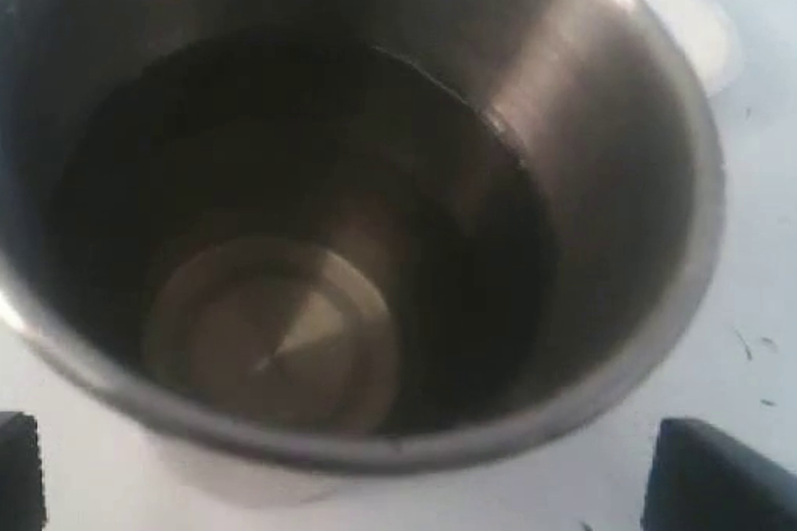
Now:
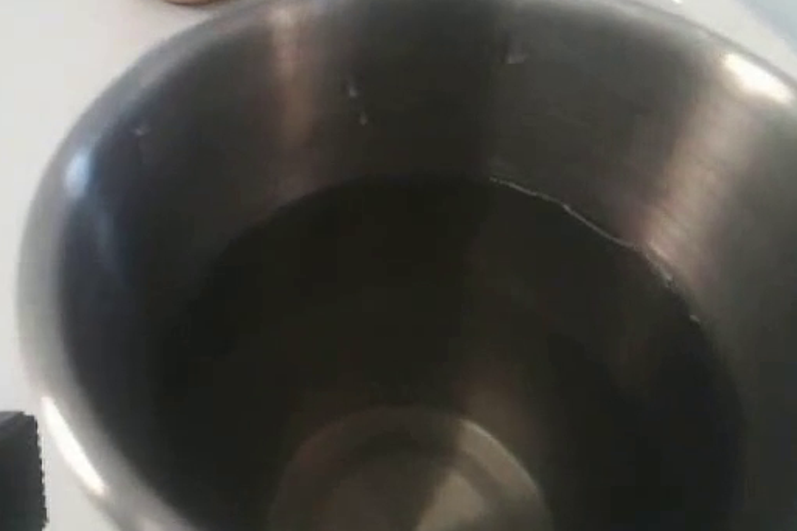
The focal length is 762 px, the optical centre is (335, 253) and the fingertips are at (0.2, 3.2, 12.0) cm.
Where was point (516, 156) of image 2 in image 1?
[378, 19]
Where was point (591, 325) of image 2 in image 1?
[440, 169]
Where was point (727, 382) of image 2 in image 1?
[544, 222]
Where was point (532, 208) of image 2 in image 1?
[392, 70]
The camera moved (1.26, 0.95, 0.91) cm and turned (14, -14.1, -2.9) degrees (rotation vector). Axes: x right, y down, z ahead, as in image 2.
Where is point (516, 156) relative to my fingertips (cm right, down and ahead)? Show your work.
Match in image 1: (378, 19)
Lens distortion: small
With the camera's turn undone = (378, 19) rotated by (-14, 14.1, 2.9) degrees = (575, 214)
Disparity in x = 575 - 516 = 59 px
Pixels from centre = 575 - 335 = 240 px
Depth = (focal length * move right - pixels from centre * move ahead) / disparity = (762 * 1.26 - 240 * 0.91) / 59 = (960.12 - 218.4) / 59 = 741.72 / 59 = 12.6 cm
Right of the camera = (x - centre x) * depth / focal length = (516 - 335) * 12.6 / 762 = 3.0 cm
Down from the camera = (y - centre y) * depth / focal length = (156 - 253) * 12.6 / 762 = -1.6 cm
From the fingertips = (right, down, depth) - fingertips = (3.0, -1.6, 12.6) - (0.2, 3.2, 12.0) = (2.8, -4.8, 0.6) cm
Between the fingers? no
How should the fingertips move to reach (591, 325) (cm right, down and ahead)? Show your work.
Match in image 1: (440, 169)
Lens distortion: small
With the camera's turn undone = (440, 169) rotated by (-14, 14.1, 2.9) degrees = (643, 369)
Disparity in x = 643 - 591 = 52 px
Pixels from centre = 643 - 335 = 308 px
Depth = (focal length * move right - pixels from centre * move ahead) / disparity = (762 * 1.26 - 308 * 0.91) / 52 = (960.12 - 280.28) / 52 = 679.84 / 52 = 13.1 cm
Right of the camera = (x - centre x) * depth / focal length = (591 - 335) * 13.1 / 762 = 4.4 cm
Down from the camera = (y - centre y) * depth / focal length = (325 - 253) * 13.1 / 762 = 1.2 cm
From the fingertips = (right, down, depth) - fingertips = (4.4, 1.2, 13.1) - (0.2, 3.2, 12.0) = (4.2, -2.0, 1.1) cm
Between the fingers? no
